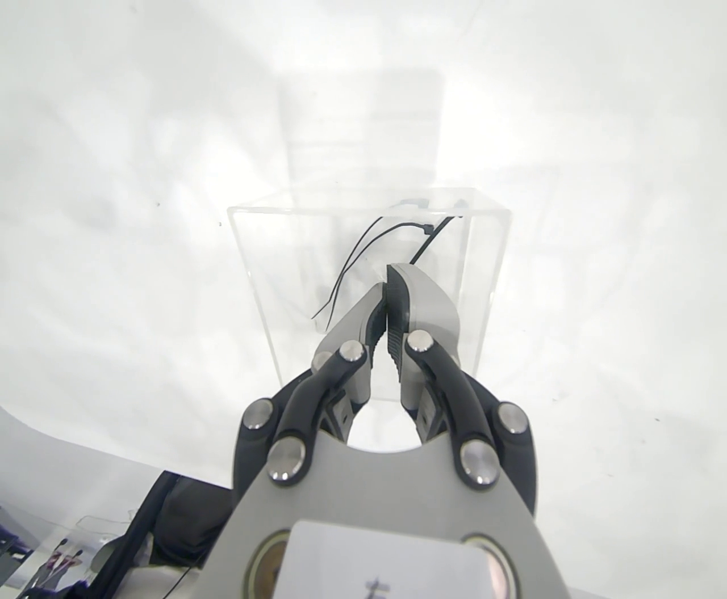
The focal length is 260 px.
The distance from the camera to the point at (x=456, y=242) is 0.129 m.
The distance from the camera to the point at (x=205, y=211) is 0.136 m.
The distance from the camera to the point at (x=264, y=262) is 0.147 m.
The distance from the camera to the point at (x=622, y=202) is 0.112 m.
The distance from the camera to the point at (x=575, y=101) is 0.098 m.
